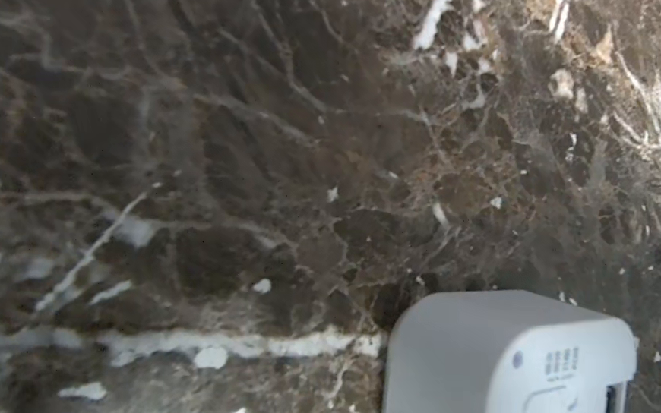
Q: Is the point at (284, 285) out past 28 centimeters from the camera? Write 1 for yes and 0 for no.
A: 0
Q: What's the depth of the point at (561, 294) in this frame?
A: Maybe 21.1 centimeters.
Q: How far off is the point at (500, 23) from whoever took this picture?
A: I'd estimate 18.1 centimeters.
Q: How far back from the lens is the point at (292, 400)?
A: That's 14.8 centimeters.
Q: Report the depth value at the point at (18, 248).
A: It's about 11.5 centimeters away.
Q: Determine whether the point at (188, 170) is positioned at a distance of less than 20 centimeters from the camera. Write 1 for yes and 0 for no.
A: 1
